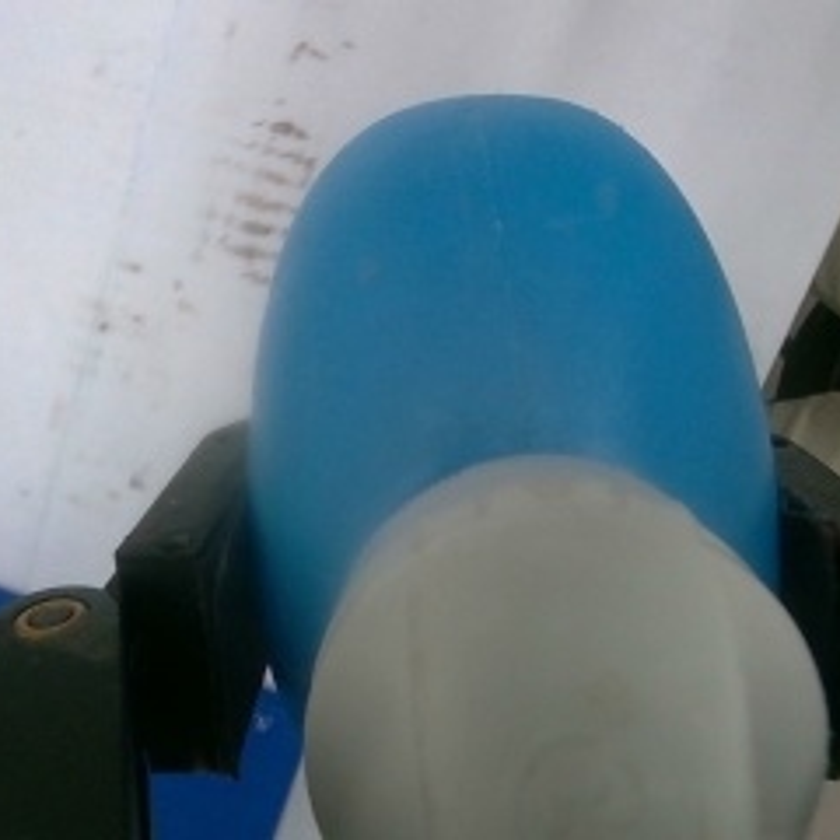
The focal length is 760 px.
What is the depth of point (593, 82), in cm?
31.9
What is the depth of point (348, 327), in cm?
8.1
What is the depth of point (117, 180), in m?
0.341
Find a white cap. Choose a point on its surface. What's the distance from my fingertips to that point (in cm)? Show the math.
Where the fingertips would meet: at (481, 471), depth ≈ 11.4 cm
White cap: at (568, 691), depth ≈ 5.4 cm
Forward = object depth − fingertip depth = 5.4 − 11.4 = -6.0 cm
Right of the fingertips ≈ 0.1 cm
Down from the fingertips ≈ 1.2 cm
Straight-line distance = √(forward² + right² + down²) = √((-6.0)² + 0.1² + 1.2²) = 6.1 cm
